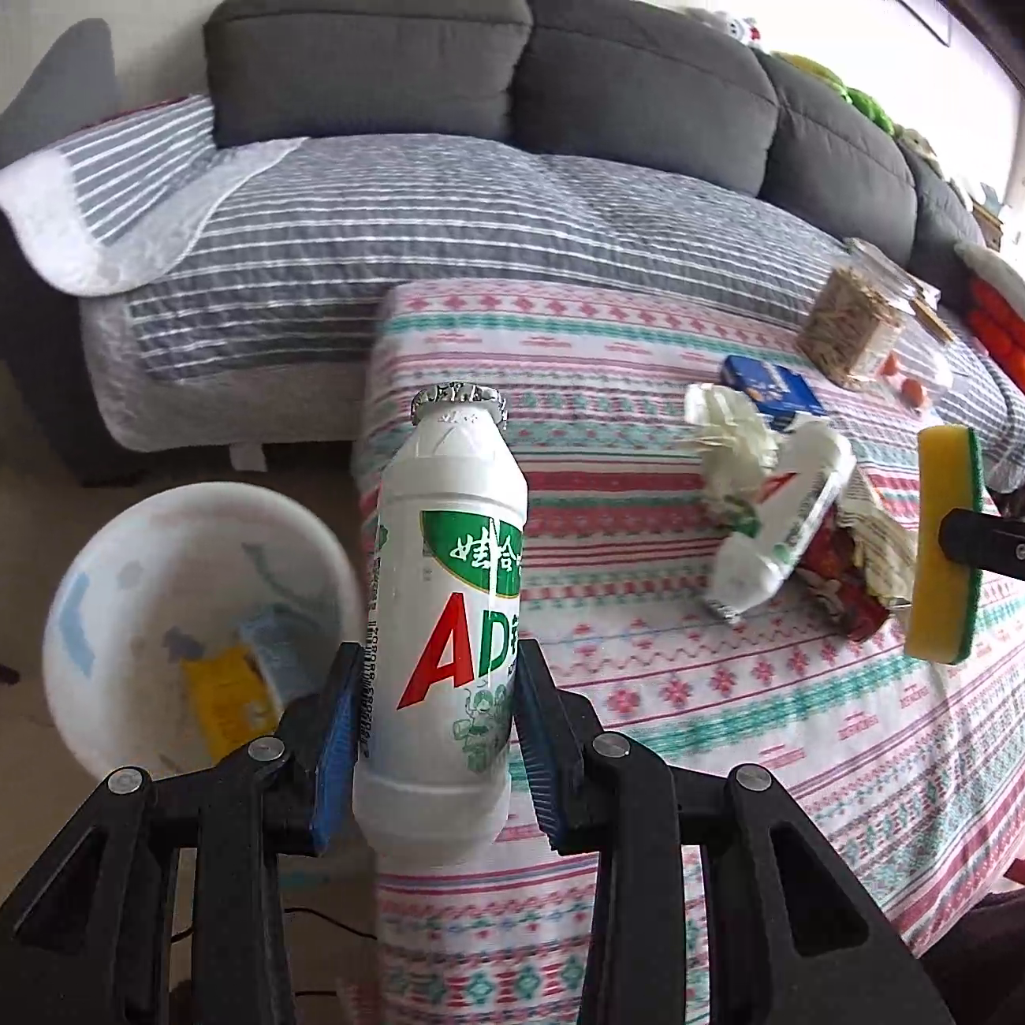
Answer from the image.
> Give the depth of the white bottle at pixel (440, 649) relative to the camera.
I'd estimate 0.098 m.
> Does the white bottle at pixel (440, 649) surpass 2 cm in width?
Yes
